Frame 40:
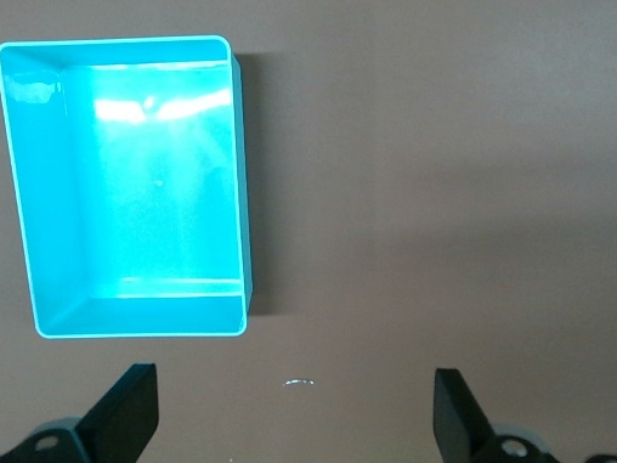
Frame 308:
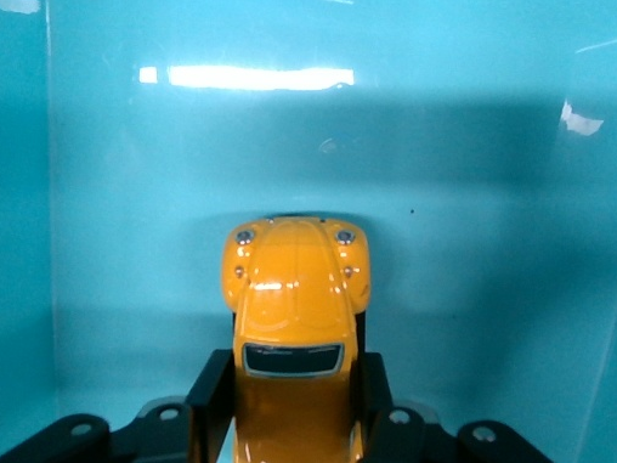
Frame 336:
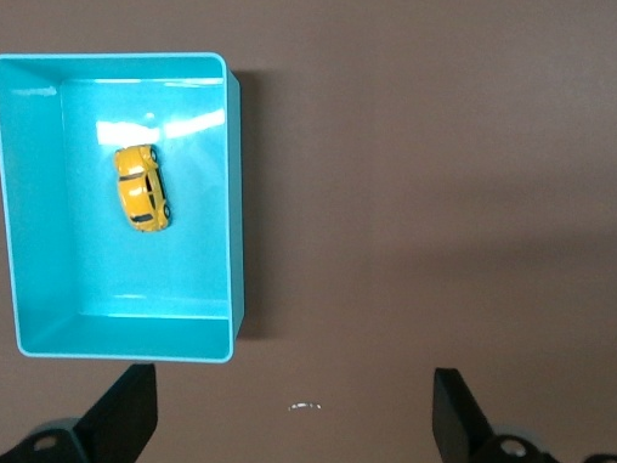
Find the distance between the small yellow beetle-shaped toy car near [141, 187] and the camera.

22 inches

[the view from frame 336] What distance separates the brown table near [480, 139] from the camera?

22 inches

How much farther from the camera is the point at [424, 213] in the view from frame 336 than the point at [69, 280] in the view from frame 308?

15 inches

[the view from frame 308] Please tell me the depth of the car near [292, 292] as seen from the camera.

5 inches

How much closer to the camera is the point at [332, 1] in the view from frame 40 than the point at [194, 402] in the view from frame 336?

4 inches

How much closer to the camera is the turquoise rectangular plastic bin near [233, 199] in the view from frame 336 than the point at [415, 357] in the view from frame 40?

4 inches

